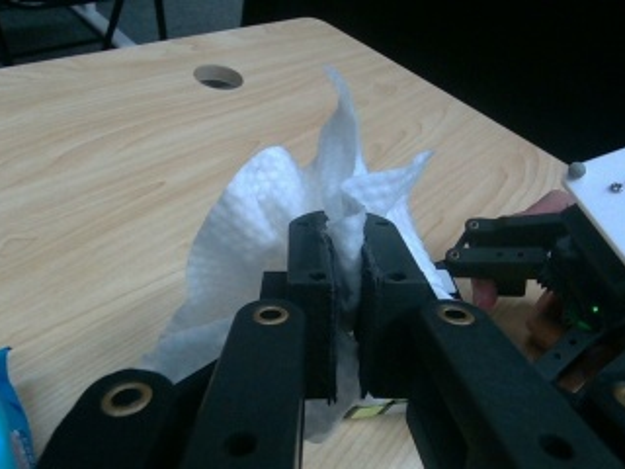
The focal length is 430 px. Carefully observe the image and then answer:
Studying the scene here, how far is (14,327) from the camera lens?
0.686 ft

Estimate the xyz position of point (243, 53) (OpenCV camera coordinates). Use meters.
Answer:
(-0.079, -0.205, 0.478)

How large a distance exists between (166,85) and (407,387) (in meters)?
0.391

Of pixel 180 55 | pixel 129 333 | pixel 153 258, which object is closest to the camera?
pixel 129 333

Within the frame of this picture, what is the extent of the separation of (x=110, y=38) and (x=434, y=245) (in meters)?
1.377

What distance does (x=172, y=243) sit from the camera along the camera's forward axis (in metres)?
0.271

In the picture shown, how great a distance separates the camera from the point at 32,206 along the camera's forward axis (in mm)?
262

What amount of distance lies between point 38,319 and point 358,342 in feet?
0.651

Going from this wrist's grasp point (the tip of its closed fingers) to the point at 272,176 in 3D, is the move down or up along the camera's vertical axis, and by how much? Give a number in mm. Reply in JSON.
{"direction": "up", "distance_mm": 24}

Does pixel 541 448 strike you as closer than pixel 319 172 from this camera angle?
Yes

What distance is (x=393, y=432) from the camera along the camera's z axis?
0.731 ft

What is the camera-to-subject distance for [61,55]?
136.7 cm

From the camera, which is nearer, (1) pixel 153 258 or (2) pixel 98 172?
(1) pixel 153 258

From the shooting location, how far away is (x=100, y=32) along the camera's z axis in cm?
151.9

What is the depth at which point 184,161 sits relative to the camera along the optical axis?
327 millimetres

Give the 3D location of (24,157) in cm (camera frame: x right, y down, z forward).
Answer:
(-20.2, -5.4, 28.9)

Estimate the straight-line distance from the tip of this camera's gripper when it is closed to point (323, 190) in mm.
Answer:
22

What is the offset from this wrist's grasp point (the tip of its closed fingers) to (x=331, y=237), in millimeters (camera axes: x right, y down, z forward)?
(-2, -7, -18)

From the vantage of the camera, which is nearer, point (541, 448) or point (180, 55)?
point (541, 448)

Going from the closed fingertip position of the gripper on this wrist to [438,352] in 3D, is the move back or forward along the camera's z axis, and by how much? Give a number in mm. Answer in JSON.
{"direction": "back", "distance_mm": 51}

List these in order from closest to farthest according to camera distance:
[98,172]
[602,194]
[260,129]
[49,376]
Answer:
[602,194], [49,376], [98,172], [260,129]

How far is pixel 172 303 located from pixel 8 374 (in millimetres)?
83

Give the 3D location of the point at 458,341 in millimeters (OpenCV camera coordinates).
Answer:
(22, 16, 64)

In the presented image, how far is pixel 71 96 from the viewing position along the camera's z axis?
34.8 cm

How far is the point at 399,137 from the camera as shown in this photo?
434mm

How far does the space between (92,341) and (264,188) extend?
15.3 centimetres
